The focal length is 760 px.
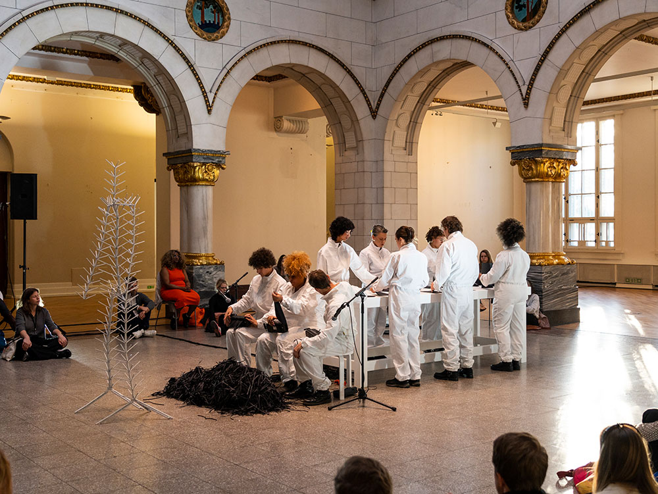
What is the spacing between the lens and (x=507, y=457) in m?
2.17

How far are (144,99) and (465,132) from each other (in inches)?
307

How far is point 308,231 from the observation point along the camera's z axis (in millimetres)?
14164

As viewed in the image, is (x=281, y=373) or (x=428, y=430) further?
(x=281, y=373)

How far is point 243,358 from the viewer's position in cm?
653

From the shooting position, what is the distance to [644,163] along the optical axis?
16.2 m

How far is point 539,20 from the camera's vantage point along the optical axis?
941 centimetres

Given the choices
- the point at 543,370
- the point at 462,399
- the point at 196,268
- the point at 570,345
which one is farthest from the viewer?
the point at 196,268

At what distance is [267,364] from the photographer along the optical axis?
6.37 metres

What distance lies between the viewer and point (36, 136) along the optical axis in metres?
14.3

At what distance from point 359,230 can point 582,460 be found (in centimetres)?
756

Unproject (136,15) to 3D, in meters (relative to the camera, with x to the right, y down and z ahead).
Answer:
(-2.40, -2.88, 9.41)

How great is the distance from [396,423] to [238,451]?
3.91ft

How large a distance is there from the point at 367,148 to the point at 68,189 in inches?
256

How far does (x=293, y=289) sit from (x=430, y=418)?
5.27 ft

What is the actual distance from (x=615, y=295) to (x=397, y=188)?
19.0 feet

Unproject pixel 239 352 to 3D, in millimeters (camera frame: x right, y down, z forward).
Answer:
(-772, 917, 6543)

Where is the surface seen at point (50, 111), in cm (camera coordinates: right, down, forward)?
(-531, -259, 1445)

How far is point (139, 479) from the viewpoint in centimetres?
404

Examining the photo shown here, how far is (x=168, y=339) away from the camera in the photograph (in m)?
9.21

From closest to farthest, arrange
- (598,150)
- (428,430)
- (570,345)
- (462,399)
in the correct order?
(428,430)
(462,399)
(570,345)
(598,150)

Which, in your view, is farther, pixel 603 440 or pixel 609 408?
pixel 609 408
